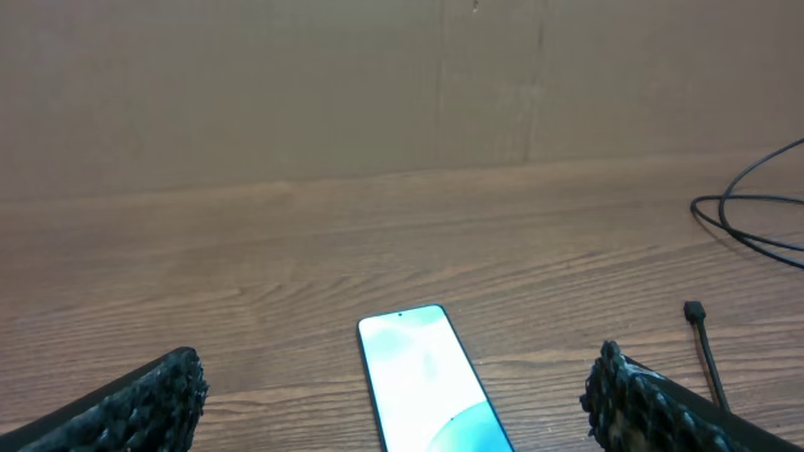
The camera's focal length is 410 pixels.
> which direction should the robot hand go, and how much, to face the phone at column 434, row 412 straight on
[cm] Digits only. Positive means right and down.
(2.1, 15.5)
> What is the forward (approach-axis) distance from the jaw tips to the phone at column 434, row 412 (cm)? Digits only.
11.6
